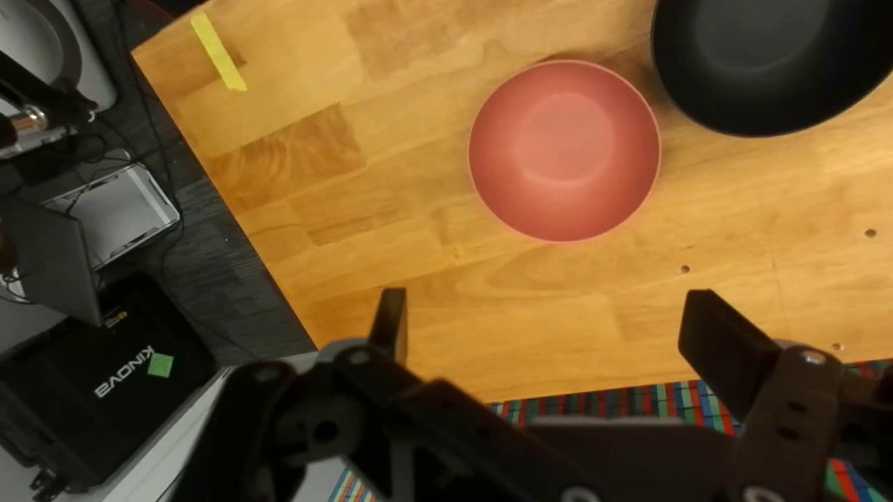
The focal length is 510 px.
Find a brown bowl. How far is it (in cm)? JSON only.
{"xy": [564, 149], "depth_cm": 52.2}
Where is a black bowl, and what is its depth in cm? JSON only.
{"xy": [761, 63], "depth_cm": 43.4}
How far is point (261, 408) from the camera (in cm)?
9.6
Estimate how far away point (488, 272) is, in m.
0.625
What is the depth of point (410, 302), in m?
0.683
